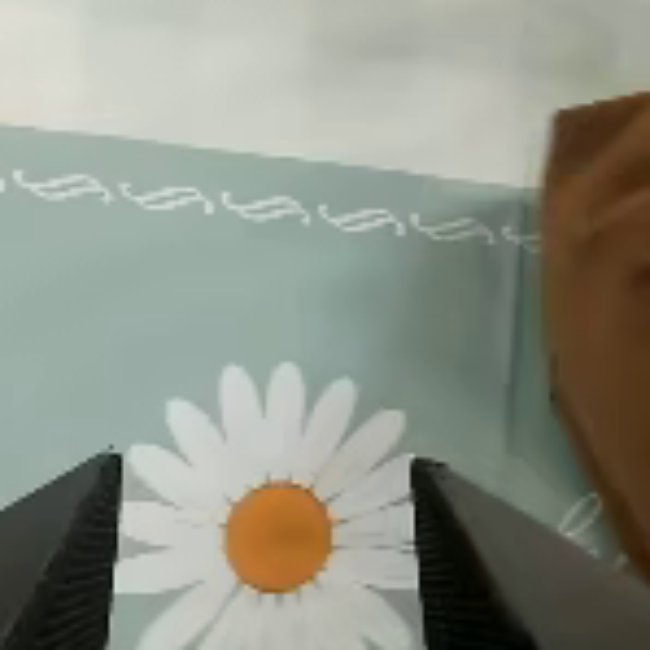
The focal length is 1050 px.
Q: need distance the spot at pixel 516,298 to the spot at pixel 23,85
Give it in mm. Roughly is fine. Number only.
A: 189
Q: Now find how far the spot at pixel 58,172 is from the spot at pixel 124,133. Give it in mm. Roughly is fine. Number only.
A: 26
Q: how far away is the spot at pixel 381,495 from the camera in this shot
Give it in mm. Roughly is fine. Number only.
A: 370
